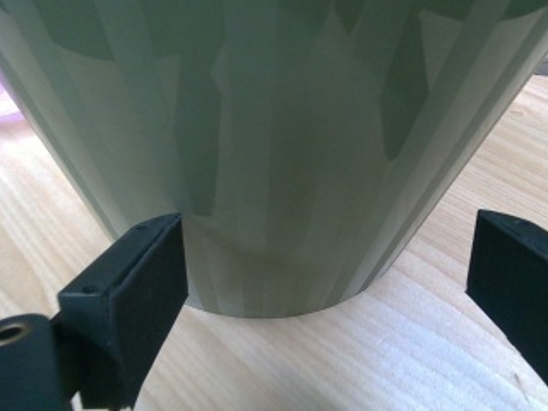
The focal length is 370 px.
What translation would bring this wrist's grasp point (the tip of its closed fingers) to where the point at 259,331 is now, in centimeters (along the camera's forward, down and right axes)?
(4.0, 4.5, -2.2)

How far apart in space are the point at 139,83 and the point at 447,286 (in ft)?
0.52

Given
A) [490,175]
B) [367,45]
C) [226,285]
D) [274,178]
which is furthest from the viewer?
[490,175]

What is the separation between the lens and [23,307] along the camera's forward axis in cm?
15.4

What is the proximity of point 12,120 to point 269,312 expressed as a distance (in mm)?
194

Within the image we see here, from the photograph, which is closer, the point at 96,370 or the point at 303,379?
the point at 96,370

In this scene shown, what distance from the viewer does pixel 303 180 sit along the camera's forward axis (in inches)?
3.02

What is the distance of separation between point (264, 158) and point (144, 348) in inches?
1.69

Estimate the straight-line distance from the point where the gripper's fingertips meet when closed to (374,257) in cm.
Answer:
2.3

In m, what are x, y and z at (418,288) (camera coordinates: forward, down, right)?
(0.167, 0.038, 0.066)

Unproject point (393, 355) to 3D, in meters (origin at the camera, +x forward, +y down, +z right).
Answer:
(0.147, 0.060, 0.048)

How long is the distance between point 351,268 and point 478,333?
0.261 ft

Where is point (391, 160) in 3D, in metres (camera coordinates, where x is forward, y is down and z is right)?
(0.075, -0.009, 0.024)

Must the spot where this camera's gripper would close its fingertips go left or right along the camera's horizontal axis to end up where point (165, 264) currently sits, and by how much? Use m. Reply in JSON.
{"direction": "left", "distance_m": 0.039}

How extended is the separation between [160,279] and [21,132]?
196 millimetres

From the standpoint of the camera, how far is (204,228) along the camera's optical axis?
9.2cm

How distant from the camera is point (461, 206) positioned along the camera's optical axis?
0.659 ft

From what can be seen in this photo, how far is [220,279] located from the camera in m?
0.12

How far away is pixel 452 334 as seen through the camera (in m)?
0.15

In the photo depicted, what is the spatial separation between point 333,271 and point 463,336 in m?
0.08

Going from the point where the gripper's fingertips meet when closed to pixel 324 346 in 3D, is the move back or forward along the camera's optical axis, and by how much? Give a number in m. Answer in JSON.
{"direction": "forward", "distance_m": 0.037}

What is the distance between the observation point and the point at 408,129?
6.9 cm

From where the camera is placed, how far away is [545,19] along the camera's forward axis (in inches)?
2.84

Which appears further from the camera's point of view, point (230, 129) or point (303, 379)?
point (303, 379)

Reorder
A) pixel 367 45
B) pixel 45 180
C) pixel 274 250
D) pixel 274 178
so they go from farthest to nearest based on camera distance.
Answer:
pixel 45 180 → pixel 274 250 → pixel 274 178 → pixel 367 45

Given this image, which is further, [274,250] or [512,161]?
[512,161]

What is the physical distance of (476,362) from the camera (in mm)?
146
